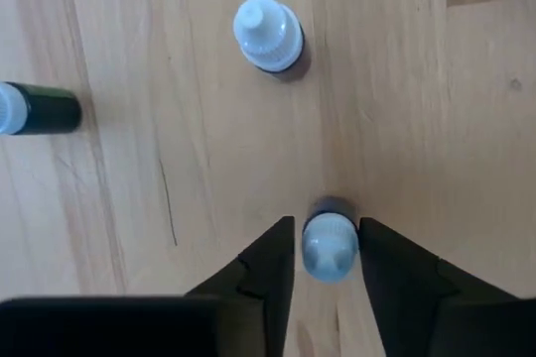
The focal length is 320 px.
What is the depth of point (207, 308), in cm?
3.4
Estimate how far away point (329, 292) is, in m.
0.135
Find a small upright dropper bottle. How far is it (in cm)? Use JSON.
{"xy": [330, 241], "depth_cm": 9.1}
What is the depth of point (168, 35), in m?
0.125
